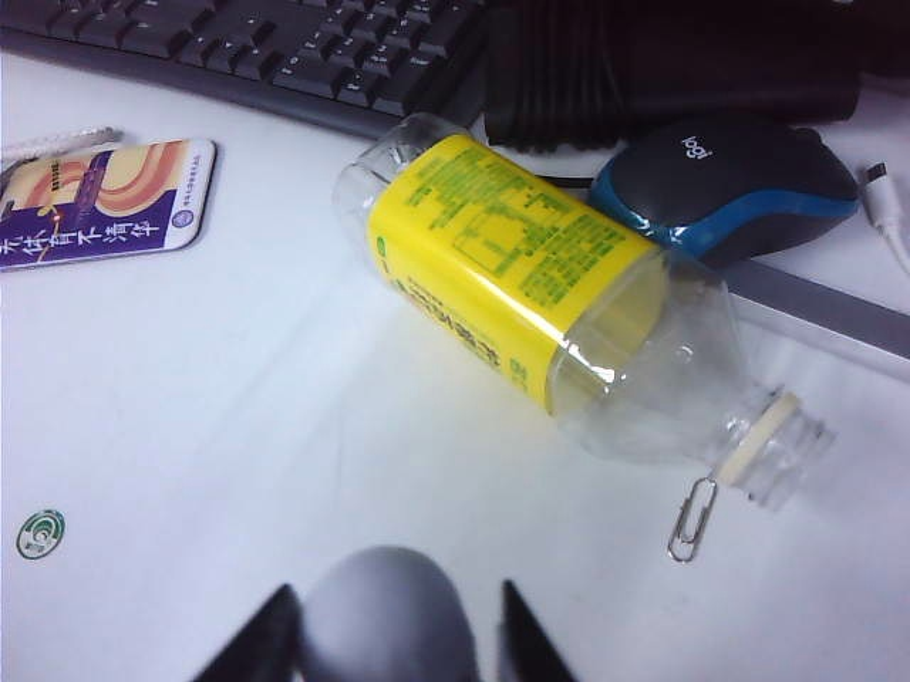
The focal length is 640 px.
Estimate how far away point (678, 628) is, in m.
0.189
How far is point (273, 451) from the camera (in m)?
0.240
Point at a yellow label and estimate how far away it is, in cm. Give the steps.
Pixel: (494, 252)
Endpoints: (447, 327), (543, 182)
Size in the image = sqrt((543 - 447)**2 + (327 - 182)**2) = 174 px
Actual size ~ 5.7 cm
Depth = focal length * actual size / size in the image = 640 * 5.7 / 174 = 21.0 cm
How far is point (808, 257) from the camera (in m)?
0.240
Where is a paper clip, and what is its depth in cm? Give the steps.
Pixel: (687, 540)
Endpoints: (677, 562), (707, 477)
Size in the image = sqrt((707 - 677)**2 + (562 - 477)**2) = 90 px
Actual size ~ 2.8 cm
Depth = focal length * actual size / size in the image = 640 * 2.8 / 90 = 19.9 cm
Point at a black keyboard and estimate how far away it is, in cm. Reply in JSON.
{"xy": [343, 64], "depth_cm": 30.0}
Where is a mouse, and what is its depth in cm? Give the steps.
Pixel: (728, 188)
Endpoints: (701, 116), (741, 259)
Size in the image = sqrt((741 - 701)**2 + (259 - 116)**2) = 148 px
Actual size ~ 5.2 cm
Depth = focal length * actual size / size in the image = 640 * 5.2 / 148 = 22.5 cm
